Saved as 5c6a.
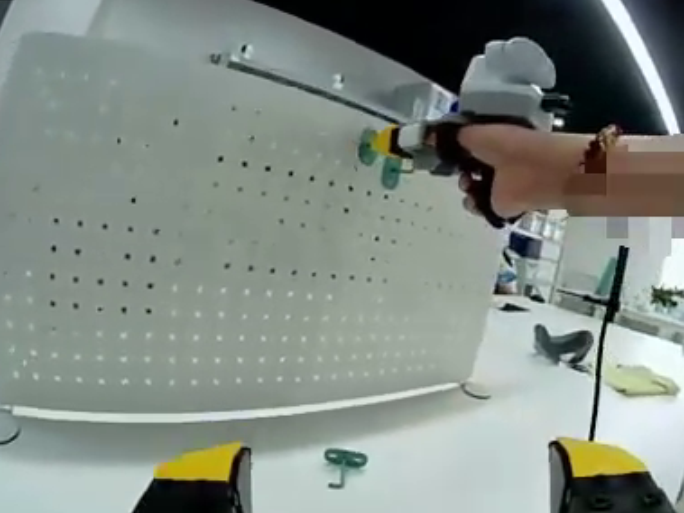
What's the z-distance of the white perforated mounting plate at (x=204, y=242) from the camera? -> 36.0 centimeters
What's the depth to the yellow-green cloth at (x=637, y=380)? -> 68.9 centimeters
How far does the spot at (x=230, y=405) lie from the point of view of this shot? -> 40.3 centimeters
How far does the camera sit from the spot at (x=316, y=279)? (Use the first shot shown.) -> 43.4 centimeters
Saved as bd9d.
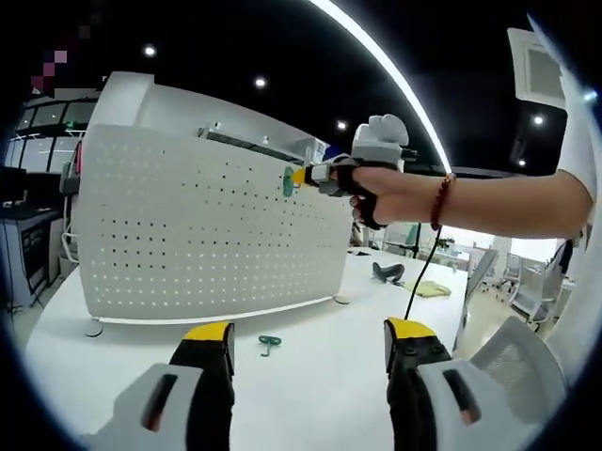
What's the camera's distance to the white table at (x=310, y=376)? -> 26.5 centimeters
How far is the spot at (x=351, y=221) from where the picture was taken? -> 63.2 centimeters
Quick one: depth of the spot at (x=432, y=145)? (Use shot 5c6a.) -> 31.1 centimeters
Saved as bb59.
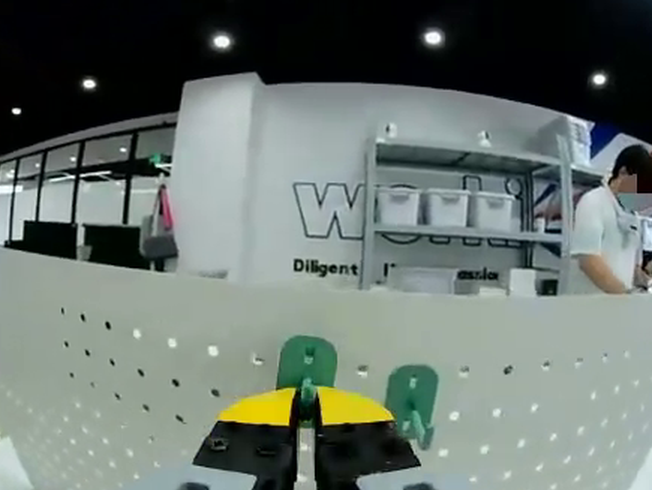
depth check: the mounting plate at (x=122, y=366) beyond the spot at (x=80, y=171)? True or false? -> false
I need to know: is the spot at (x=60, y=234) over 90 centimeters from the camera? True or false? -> true
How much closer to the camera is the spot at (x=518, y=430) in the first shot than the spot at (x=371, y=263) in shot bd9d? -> 84.1 centimeters
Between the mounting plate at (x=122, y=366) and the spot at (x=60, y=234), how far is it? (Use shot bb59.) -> 283.6 centimeters
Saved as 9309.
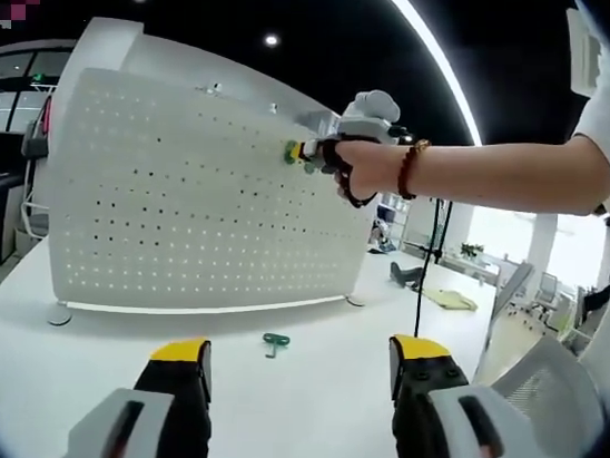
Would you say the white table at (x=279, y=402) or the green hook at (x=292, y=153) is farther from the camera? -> the green hook
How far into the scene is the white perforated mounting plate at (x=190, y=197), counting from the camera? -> 32.9 centimeters
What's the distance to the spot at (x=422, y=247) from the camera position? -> 199.2 centimeters
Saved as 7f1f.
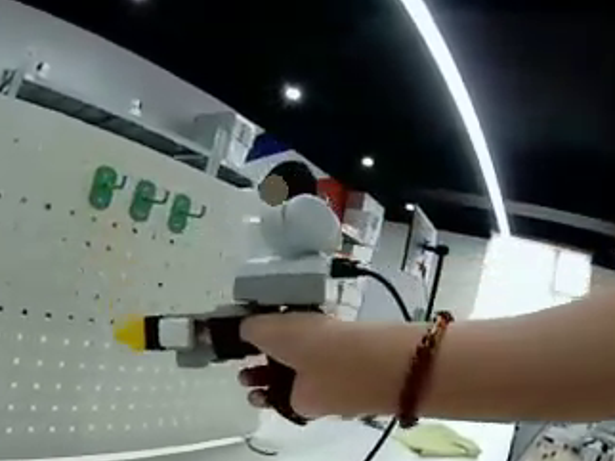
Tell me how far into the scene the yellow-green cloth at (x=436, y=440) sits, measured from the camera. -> 84.4 centimeters
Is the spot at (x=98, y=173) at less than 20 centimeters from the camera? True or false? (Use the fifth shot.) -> false
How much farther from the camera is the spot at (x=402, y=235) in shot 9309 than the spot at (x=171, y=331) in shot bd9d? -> 447.6 centimeters
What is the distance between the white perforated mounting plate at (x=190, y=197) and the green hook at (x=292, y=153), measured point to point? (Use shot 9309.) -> 18.0 centimeters
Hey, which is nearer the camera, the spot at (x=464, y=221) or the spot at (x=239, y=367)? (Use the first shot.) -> the spot at (x=239, y=367)
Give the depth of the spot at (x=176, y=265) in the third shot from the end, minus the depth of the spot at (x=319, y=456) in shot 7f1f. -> 177.8 centimeters
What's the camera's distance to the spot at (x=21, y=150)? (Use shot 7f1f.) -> 29.2 centimeters
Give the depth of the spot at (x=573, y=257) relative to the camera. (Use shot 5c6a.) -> 423.5 centimeters
